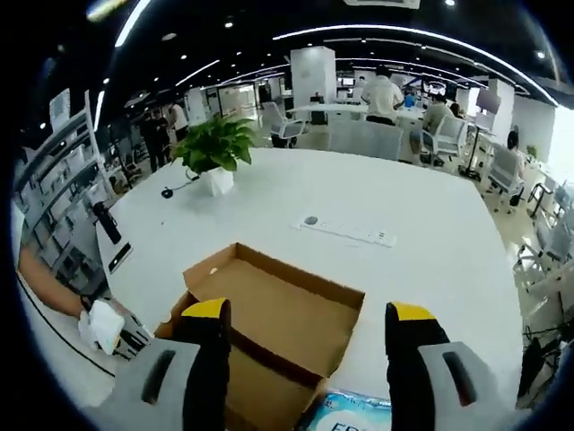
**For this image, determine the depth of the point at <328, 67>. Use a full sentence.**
The scene depth at the point at <328, 67> is 3880 millimeters.

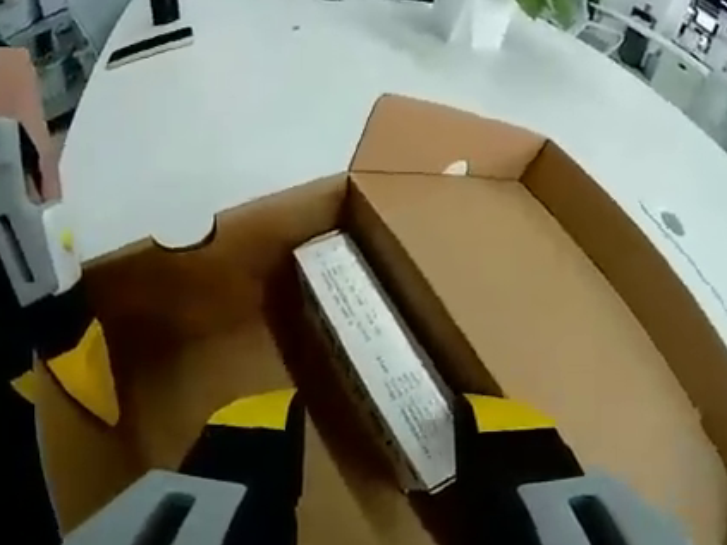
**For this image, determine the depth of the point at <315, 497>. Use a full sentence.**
The scene depth at the point at <315, 497> is 157 millimeters.

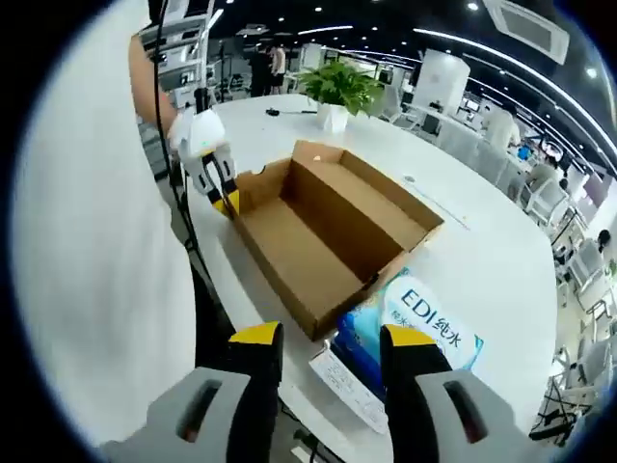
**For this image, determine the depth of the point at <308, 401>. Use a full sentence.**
The scene depth at the point at <308, 401> is 192 millimeters.

